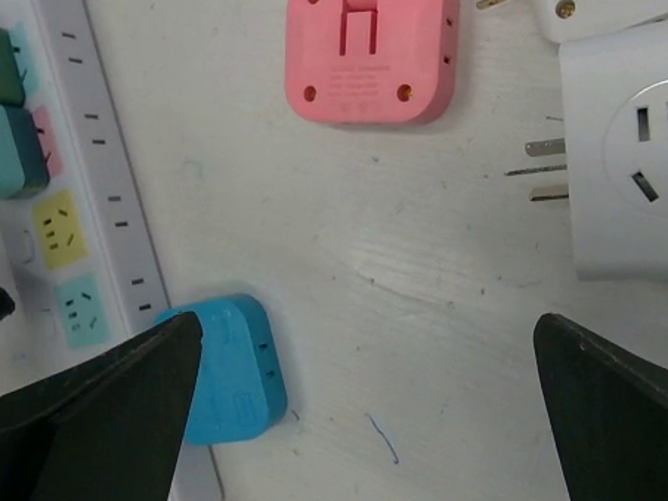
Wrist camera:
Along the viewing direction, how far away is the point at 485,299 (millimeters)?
212 millimeters

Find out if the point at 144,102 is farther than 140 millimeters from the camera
Yep

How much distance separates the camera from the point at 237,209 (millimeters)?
269 millimeters

